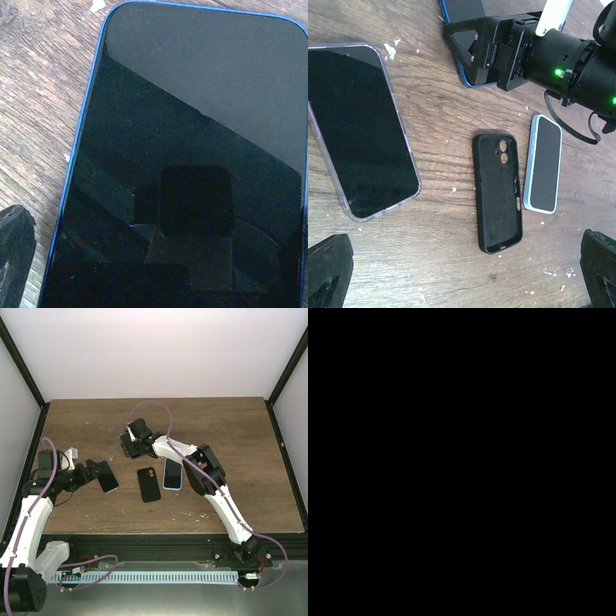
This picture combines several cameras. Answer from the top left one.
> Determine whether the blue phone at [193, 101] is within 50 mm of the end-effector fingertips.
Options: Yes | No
Yes
